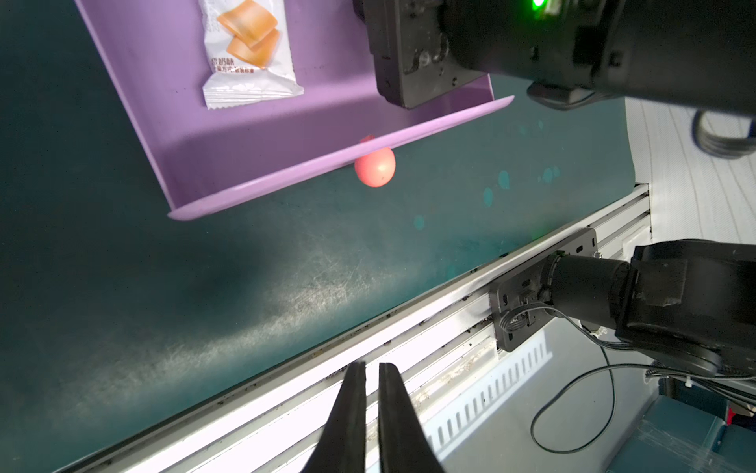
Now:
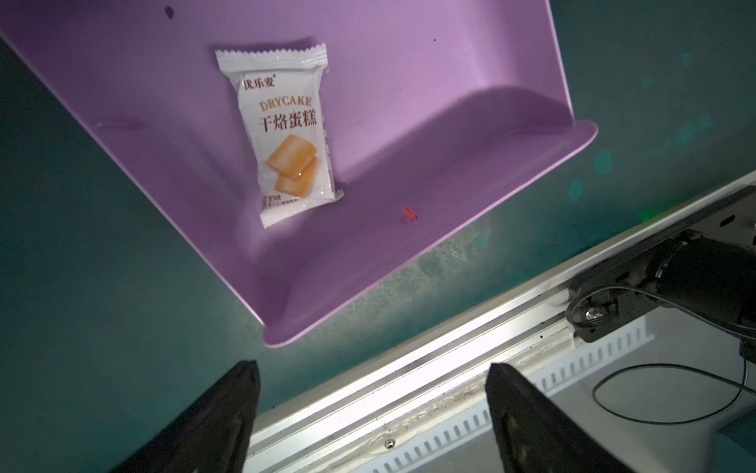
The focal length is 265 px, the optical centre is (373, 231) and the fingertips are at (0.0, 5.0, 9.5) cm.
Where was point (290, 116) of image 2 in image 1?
out of view
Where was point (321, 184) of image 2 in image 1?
[281, 61]
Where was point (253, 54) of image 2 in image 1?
out of view
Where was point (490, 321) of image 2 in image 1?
[425, 321]
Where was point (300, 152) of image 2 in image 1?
[259, 20]
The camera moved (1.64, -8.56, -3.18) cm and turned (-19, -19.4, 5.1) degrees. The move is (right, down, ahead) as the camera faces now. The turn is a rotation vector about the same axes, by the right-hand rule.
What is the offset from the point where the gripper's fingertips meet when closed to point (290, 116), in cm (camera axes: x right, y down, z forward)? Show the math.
Match in image 1: out of view, so can't triangulate
Depth by eye ≈ 14.5 cm
Right of the camera ≈ -4.5 cm
Down from the camera ≈ -5.9 cm
Offset = (right, down, depth) − fingertips = (-4.5, -5.9, 14.5) − (0.0, 5.0, 9.5) = (-4.5, -10.9, 5.0) cm
Between the fingers? no
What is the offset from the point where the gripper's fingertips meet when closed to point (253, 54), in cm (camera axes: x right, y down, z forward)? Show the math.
Match in image 1: out of view, so can't triangulate
Depth by eye ≈ 13.3 cm
Right of the camera ≈ -6.0 cm
Down from the camera ≈ -8.3 cm
Offset = (right, down, depth) − fingertips = (-6.0, -8.3, 13.3) − (0.0, 5.0, 9.5) = (-6.0, -13.3, 3.8) cm
Between the fingers? no
